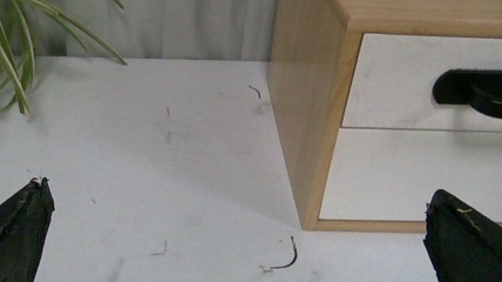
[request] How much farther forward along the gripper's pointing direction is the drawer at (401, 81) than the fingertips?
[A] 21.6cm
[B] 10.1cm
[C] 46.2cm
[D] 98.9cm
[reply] A
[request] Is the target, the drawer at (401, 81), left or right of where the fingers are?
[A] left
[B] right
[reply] B
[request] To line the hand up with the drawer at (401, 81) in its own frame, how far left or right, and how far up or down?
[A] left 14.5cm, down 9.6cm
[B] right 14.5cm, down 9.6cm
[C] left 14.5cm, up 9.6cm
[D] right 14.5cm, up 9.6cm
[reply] B
